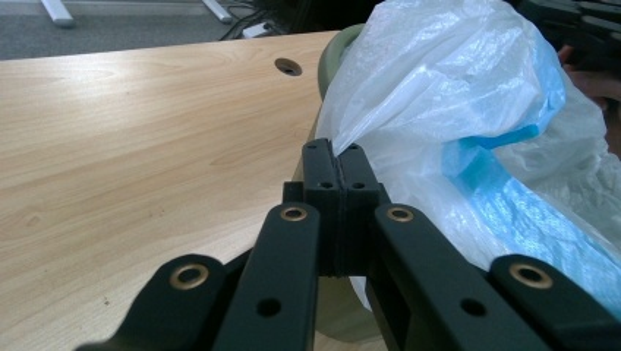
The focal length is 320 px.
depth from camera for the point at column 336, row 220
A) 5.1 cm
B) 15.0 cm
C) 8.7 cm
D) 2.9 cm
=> C
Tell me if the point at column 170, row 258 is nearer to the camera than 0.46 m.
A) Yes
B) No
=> A
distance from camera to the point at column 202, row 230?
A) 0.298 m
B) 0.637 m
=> A
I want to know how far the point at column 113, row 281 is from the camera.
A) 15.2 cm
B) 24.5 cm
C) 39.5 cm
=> B
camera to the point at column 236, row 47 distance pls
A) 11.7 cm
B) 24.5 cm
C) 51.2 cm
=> C
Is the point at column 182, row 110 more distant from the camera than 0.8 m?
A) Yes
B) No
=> B
